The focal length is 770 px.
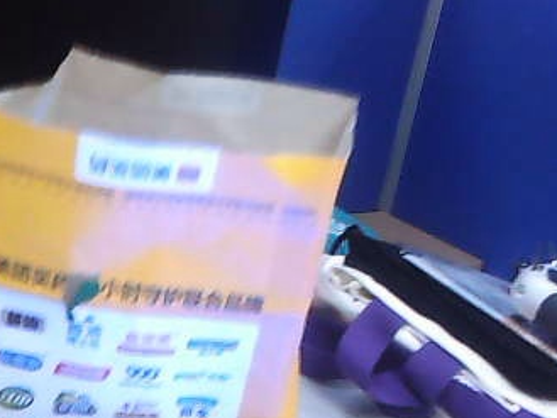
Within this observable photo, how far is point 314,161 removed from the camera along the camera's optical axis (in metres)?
0.300

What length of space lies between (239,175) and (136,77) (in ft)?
0.335

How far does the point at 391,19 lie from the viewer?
999 millimetres

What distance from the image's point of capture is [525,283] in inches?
29.48

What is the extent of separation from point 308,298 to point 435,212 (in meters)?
0.758

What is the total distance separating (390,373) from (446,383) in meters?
0.044

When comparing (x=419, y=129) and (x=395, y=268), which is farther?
(x=419, y=129)

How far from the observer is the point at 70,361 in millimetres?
330

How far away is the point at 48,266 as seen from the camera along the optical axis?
12.14 inches

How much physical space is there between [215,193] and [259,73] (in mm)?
431

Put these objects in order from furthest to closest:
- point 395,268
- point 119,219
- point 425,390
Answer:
1. point 395,268
2. point 425,390
3. point 119,219

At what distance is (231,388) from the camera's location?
13.84 inches

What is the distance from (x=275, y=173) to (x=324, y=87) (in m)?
0.686

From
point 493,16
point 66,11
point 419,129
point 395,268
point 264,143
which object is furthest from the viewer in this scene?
point 419,129

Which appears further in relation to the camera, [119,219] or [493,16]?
[493,16]

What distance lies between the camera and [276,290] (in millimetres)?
326

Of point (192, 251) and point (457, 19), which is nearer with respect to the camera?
point (192, 251)

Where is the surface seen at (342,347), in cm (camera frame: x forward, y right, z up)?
(63.2, 5.0, -10.9)

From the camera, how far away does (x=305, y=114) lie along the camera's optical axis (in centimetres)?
36.6

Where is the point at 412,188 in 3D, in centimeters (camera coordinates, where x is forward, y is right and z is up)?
(108.9, 18.5, 2.9)

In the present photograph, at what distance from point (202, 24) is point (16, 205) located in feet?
1.268

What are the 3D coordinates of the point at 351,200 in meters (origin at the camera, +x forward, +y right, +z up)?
(1.085, 0.101, 0.012)

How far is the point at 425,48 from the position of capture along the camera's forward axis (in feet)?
3.437
